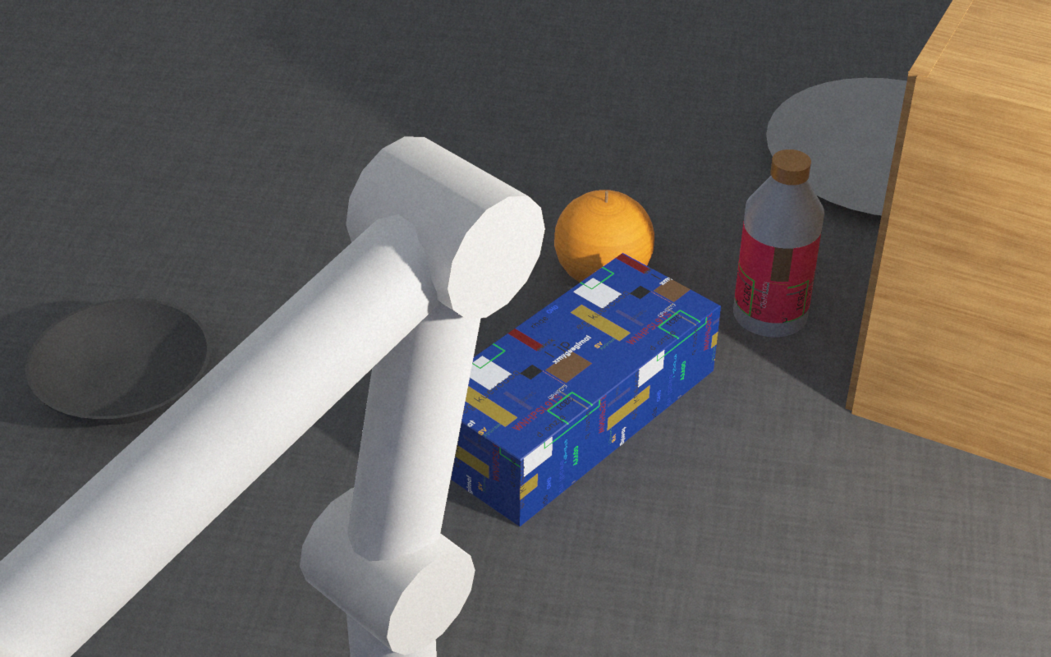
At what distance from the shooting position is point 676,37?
1702 millimetres

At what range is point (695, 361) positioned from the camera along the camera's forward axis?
1274mm

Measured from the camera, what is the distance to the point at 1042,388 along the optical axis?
3.850 feet

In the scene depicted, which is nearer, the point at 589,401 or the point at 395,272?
the point at 395,272

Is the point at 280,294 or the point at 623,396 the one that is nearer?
the point at 623,396

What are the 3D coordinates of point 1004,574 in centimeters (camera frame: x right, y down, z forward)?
(33.7, 17.3, 114.7)

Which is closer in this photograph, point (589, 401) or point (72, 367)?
point (589, 401)

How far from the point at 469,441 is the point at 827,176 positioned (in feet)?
1.677

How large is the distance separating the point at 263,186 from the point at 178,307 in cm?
21.9

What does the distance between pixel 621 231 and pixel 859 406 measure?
0.784 feet

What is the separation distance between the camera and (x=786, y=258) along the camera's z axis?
128.6 centimetres

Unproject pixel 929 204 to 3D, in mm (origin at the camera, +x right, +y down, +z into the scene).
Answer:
(279, -85, 1126)

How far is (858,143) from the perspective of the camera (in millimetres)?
1549

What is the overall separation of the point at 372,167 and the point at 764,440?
549 millimetres

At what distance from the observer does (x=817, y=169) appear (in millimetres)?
1509

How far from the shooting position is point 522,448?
3.742 feet

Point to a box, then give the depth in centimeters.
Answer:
[579,383], 119.2 centimeters

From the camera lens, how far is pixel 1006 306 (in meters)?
1.146
